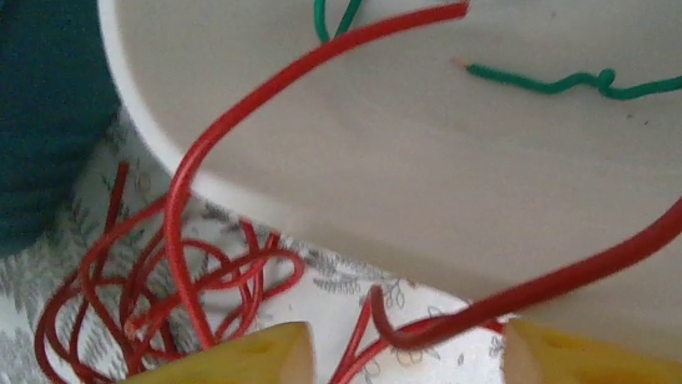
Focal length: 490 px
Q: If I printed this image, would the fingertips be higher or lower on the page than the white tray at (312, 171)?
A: lower
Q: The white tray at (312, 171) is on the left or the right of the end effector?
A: left
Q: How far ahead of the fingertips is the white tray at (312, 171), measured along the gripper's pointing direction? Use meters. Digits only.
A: 0.020
